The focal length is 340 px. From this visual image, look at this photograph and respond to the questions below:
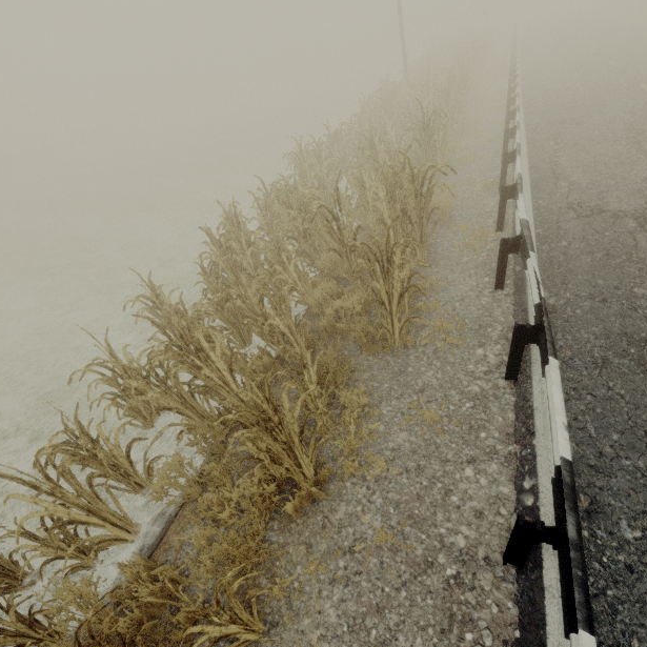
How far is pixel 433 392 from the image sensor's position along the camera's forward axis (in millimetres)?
4264

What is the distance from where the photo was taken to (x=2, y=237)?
1955cm

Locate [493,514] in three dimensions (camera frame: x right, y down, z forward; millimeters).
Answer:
(1568, 1760, 3081)

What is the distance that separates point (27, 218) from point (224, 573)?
27.8m

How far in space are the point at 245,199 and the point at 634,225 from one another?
1278cm

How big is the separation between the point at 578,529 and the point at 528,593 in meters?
0.90

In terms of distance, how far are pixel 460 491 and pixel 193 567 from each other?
2.76 meters

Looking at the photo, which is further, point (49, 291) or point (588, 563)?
point (49, 291)

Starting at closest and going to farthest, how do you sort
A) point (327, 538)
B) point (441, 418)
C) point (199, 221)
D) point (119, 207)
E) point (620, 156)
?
point (327, 538) → point (441, 418) → point (620, 156) → point (199, 221) → point (119, 207)

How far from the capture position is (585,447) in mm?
3216

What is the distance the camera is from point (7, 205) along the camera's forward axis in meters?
26.7

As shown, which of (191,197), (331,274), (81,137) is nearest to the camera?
(331,274)

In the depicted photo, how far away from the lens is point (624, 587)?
2.43 meters

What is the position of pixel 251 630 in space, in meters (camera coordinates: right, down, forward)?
(-0.57, 2.46, 2.68)

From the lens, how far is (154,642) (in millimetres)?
2935

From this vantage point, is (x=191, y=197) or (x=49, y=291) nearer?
(x=49, y=291)

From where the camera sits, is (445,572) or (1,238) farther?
(1,238)

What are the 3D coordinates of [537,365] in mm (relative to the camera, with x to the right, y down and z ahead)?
(2579, 509, 4061)

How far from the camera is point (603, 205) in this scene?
636cm

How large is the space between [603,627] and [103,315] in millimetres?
10740

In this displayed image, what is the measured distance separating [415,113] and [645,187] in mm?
8569
